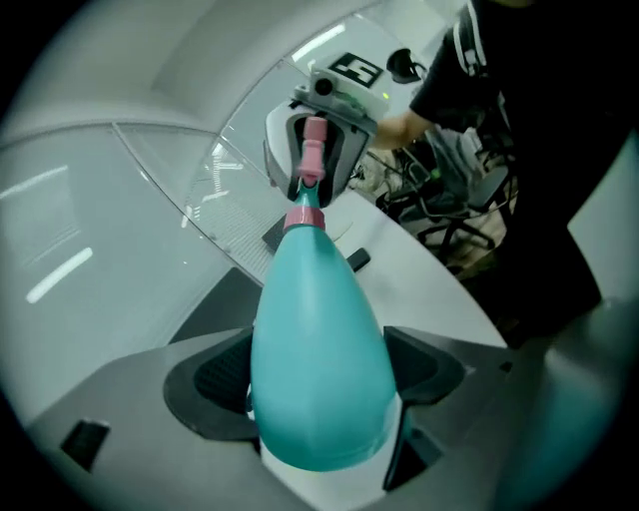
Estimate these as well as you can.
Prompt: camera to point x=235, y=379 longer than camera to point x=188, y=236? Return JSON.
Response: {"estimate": false}

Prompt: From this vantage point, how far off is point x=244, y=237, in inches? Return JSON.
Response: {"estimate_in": 32}

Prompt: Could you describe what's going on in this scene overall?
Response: A fisheye view looks past dark gripper jaws at a teal container with pink parts near its narrow end. Beyond it, a person in black reaches toward a grey and white device with a black-and-white square marker on top. The setting looks like an office, with a white table, an office chair and glossy panels reflecting the lights.

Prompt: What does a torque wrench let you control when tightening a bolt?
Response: How much torque is applied

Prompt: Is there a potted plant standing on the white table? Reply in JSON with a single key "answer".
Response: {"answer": "no"}

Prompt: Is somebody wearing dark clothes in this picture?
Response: Yes, a person in dark clothes is on the right side.

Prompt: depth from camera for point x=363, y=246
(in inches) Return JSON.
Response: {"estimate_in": 18}

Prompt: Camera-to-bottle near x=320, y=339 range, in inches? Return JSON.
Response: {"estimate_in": 3}

